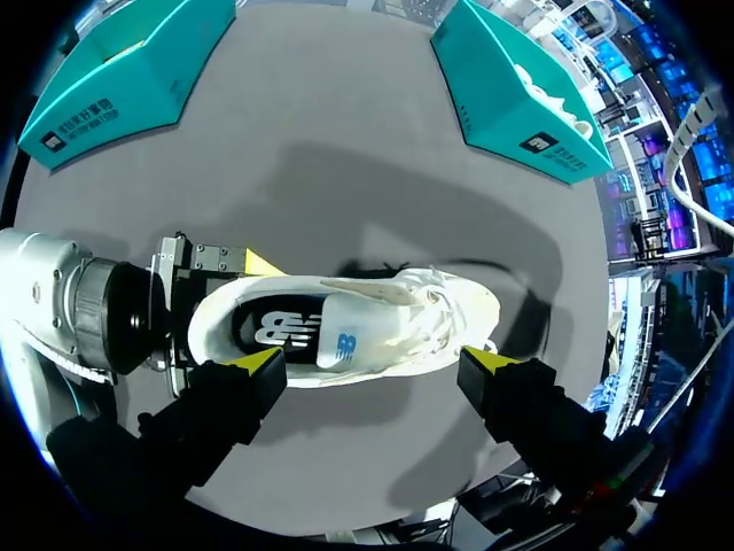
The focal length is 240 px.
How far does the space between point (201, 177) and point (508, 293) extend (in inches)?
16.80

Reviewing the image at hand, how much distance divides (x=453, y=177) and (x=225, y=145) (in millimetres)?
292

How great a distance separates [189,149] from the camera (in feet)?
0.661

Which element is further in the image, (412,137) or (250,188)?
(412,137)

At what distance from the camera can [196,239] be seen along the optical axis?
20.2cm

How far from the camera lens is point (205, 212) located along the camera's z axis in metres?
0.207

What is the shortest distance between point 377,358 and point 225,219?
0.197m

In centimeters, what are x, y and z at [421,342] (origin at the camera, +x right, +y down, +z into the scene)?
(3.6, 5.7, 17.0)

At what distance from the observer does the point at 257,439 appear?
197 mm

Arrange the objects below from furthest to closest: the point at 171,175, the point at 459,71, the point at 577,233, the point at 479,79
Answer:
the point at 577,233, the point at 459,71, the point at 479,79, the point at 171,175

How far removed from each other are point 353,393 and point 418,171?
0.271m

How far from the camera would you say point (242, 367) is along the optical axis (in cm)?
8.0

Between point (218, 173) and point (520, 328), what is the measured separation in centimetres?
45.9

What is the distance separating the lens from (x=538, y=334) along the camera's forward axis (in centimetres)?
33.7

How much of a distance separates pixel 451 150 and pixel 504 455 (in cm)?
54.0

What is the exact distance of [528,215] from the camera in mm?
349

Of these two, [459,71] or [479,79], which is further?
[459,71]

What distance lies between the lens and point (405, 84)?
299mm

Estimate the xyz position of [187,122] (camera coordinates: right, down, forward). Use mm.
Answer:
(-233, -180, 200)

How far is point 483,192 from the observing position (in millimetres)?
318

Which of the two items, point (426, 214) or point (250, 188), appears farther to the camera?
point (426, 214)

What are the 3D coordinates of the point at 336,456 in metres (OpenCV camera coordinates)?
(-0.043, 0.227, 0.222)

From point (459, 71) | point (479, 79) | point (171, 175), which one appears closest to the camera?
point (171, 175)
